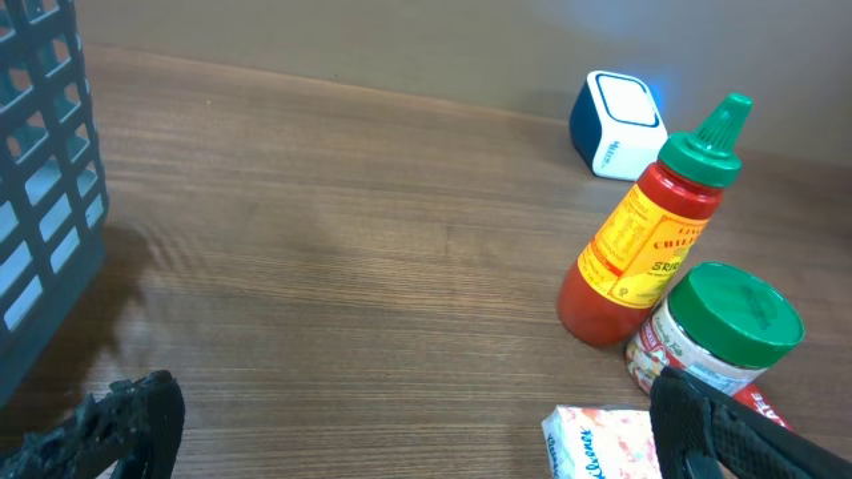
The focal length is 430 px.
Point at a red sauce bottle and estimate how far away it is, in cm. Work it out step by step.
Location: (626, 266)
Edges: (576, 337), (745, 98)
Size in pixels = sqrt((745 - 576)^2 + (337 - 98)^2) = 293 px
True size: about 18.1 cm
Depth = focal length * true size / size in pixels = 430 * 18.1 / 293 = 26.6 cm
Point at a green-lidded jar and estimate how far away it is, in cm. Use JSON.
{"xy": [720, 330], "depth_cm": 24.1}
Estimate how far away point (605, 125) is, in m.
0.495
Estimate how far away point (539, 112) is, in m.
0.626
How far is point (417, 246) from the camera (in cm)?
36.5
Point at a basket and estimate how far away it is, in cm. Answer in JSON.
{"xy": [55, 201], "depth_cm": 21.5}
